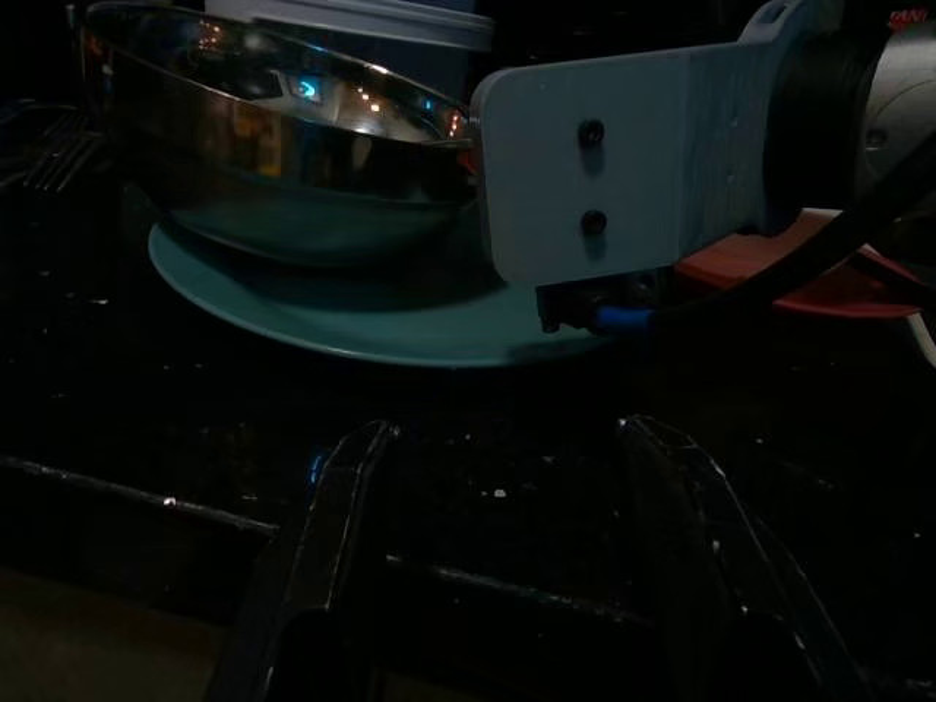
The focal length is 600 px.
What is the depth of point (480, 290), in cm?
26.3
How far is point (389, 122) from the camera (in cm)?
31.8
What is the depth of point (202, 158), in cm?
19.5
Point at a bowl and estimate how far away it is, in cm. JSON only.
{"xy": [277, 133], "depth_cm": 18.7}
